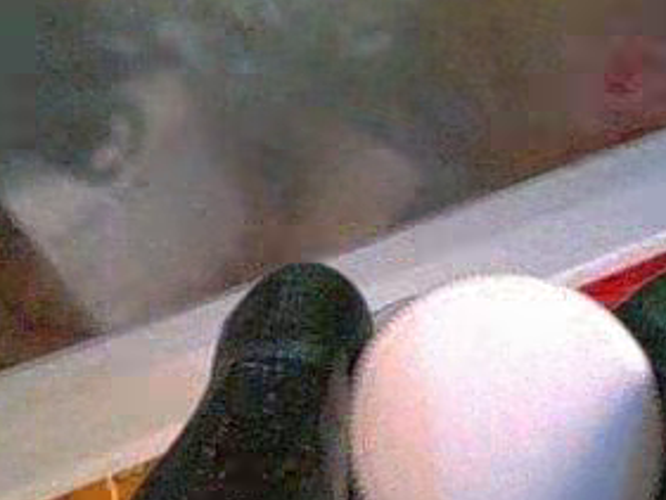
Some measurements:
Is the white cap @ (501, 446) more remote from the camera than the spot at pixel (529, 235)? no
